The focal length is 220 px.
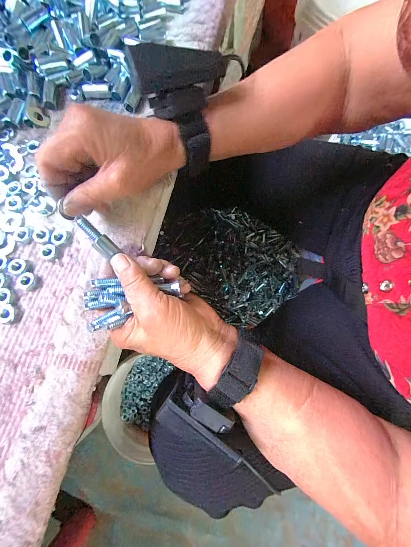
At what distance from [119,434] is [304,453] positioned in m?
0.46

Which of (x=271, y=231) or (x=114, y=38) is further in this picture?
(x=271, y=231)

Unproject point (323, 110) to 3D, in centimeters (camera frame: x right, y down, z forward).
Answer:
(11.4, -15.7, 21.6)

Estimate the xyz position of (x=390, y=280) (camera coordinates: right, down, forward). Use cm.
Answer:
(18.5, 0.7, 22.5)

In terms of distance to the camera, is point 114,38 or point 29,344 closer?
point 29,344

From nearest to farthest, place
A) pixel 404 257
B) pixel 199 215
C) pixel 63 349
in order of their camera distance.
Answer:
pixel 63 349
pixel 404 257
pixel 199 215

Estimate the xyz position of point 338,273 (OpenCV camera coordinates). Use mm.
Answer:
(194, 0, 328)

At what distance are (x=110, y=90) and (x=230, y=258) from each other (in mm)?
430

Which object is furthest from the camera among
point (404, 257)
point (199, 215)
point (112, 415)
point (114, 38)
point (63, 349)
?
point (199, 215)

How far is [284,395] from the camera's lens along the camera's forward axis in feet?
0.57

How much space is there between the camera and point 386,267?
23.3cm

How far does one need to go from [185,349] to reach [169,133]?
6.82 inches

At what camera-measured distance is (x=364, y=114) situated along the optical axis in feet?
0.72

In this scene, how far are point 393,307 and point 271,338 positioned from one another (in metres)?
0.14

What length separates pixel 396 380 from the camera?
0.712 ft

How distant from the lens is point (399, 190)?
0.739 feet

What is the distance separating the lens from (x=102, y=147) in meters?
0.16

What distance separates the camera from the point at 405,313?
20.6cm

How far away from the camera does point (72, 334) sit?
0.20 m

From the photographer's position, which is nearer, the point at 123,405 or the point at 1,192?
the point at 1,192

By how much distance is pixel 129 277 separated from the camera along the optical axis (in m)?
0.17

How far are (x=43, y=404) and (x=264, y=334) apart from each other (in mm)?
253

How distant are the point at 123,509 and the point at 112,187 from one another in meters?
0.77
